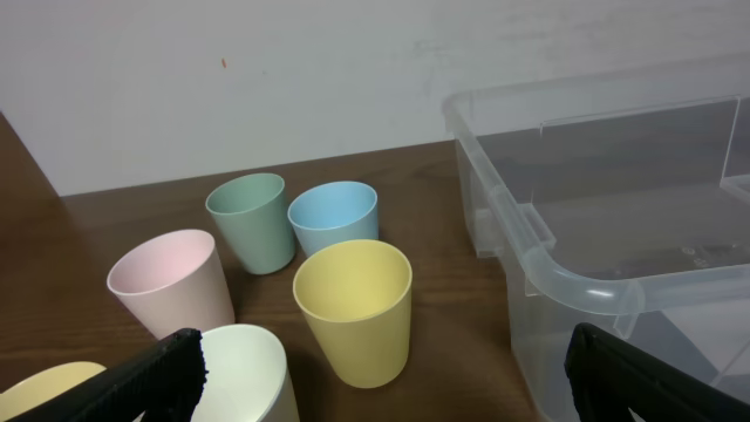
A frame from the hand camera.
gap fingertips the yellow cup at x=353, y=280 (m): 0.19
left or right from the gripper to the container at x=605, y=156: right
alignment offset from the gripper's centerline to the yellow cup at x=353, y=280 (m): left 0.02 / down 0.10
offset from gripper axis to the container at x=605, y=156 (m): right 0.24 / down 0.05
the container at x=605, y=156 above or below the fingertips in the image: above
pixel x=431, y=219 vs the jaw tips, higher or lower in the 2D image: higher
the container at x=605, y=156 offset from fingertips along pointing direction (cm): 31
